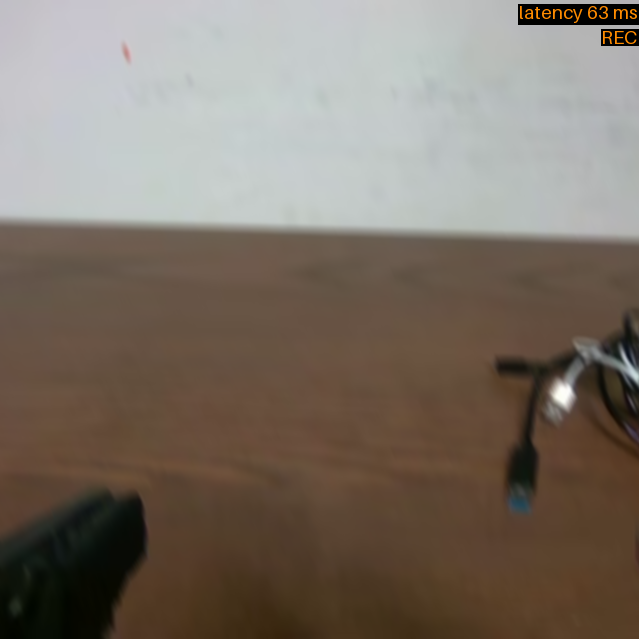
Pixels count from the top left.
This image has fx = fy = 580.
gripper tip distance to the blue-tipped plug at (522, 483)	0.243 m
